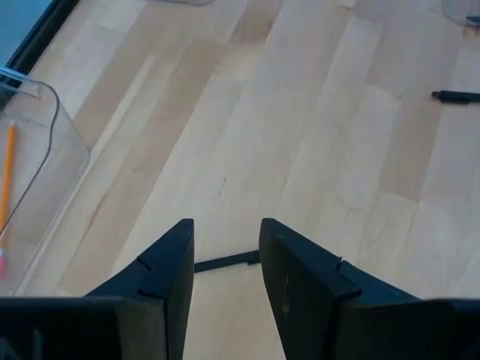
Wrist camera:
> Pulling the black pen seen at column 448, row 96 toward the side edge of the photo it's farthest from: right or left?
left
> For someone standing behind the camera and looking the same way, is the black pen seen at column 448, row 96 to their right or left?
right
